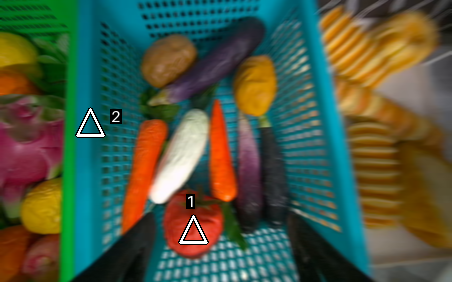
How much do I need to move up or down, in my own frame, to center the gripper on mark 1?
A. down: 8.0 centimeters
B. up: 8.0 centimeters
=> A
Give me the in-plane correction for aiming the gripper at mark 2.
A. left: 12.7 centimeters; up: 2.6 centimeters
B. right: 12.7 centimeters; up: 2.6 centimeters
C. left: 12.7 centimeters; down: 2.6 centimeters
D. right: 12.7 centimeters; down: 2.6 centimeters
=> A
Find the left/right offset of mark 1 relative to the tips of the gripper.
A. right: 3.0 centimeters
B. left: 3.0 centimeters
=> B
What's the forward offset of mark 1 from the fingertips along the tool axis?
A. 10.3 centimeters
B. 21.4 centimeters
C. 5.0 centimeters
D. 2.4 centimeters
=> C
